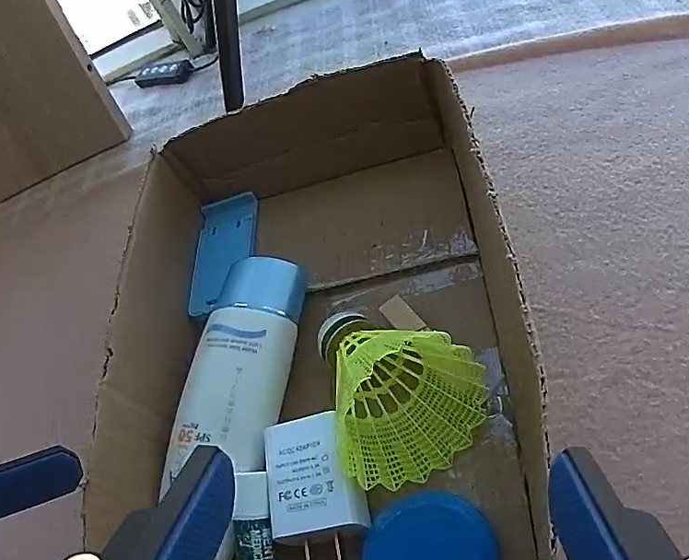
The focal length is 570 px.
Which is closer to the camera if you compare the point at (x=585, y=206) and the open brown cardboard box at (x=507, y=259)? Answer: The closer one is the open brown cardboard box at (x=507, y=259).
